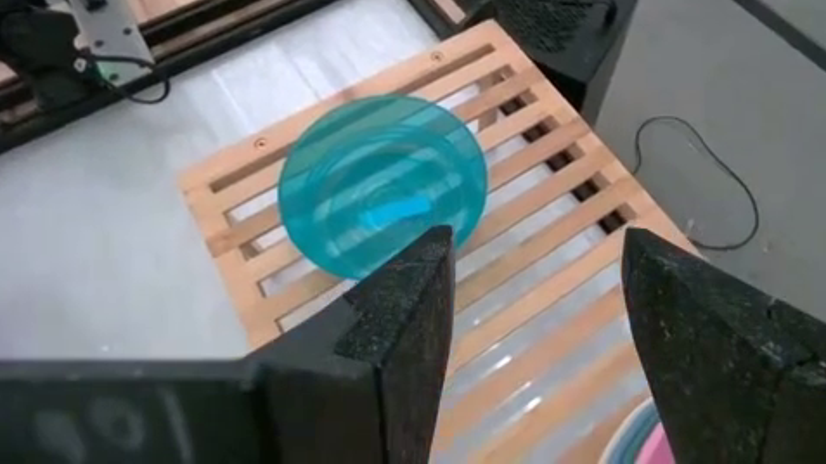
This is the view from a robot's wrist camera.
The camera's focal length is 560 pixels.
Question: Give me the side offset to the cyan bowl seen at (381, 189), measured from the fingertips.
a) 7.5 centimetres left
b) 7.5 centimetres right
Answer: a

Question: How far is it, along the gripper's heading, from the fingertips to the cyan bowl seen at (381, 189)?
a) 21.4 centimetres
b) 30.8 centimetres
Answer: a

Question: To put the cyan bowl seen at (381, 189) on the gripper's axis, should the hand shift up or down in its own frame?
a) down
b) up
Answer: a

